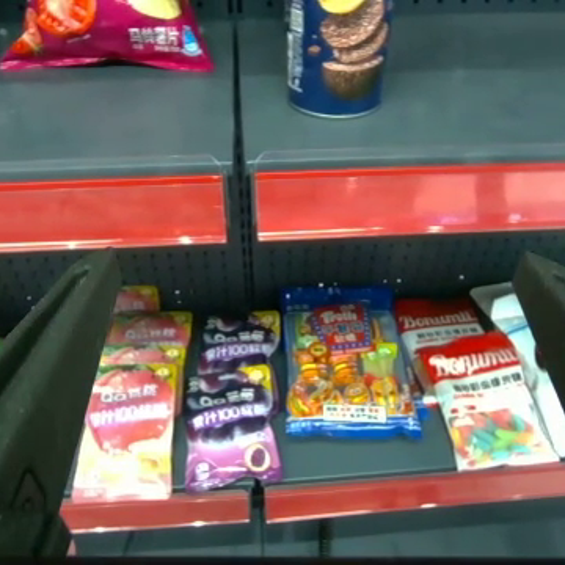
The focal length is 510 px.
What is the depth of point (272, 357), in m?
0.70
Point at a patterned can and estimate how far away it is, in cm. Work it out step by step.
Position in the image: (339, 29)
Endpoints: (289, 58), (385, 58)
Span in pixels = 385 - 289 = 96 px
Physical span ≈ 6.3 cm
Depth = focal length · physical span / span in pixels = 510 · 6.3 / 96 = 33.5 cm
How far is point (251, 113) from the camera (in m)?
0.35
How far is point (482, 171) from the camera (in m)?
0.30
